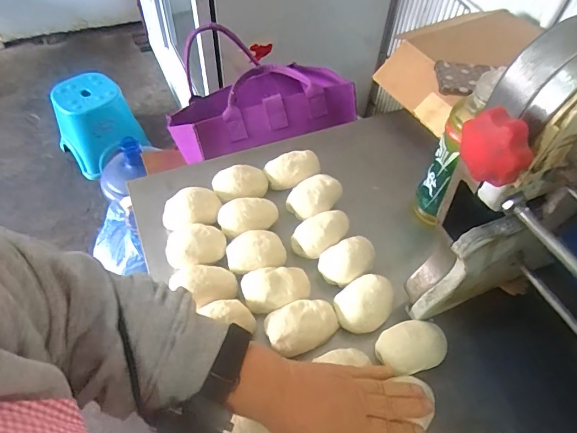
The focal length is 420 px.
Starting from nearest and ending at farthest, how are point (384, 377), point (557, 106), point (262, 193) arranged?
1. point (557, 106)
2. point (384, 377)
3. point (262, 193)

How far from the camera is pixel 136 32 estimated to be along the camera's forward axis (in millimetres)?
2181

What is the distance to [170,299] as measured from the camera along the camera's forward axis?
1.134 ft

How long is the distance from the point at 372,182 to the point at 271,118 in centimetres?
22.7

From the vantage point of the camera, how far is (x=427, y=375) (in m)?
0.465

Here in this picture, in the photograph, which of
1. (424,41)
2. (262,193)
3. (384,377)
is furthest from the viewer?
(424,41)

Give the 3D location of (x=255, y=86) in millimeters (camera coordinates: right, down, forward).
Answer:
(-65, -259, 836)

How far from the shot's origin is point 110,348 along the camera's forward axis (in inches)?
12.00

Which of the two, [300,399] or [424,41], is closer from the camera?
[300,399]

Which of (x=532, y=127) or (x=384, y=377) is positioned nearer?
(x=532, y=127)

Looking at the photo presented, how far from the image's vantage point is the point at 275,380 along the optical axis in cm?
35.5

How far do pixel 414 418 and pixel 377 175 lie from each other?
1.206 ft

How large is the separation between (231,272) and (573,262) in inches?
13.89

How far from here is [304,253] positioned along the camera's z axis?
0.541 metres

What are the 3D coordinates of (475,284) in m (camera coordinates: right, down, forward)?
(0.202, 0.074, 0.455)

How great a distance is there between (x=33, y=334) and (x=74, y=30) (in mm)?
2282

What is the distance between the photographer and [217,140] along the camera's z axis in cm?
76.7

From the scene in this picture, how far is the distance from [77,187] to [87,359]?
1589 millimetres

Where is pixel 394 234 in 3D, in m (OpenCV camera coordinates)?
(0.153, 0.026, 0.605)

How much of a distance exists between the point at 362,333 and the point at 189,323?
0.229 metres

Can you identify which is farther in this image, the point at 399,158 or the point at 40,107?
the point at 40,107

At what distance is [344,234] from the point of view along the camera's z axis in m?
0.550

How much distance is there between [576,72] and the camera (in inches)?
9.12
